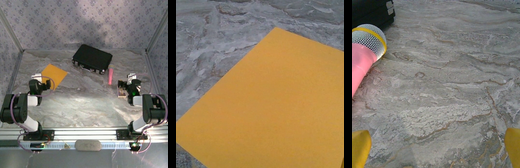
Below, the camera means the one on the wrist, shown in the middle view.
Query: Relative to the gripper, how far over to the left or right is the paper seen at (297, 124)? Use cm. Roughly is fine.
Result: Right 5 cm.
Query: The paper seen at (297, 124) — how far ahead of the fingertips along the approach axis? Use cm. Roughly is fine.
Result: Roughly 7 cm.
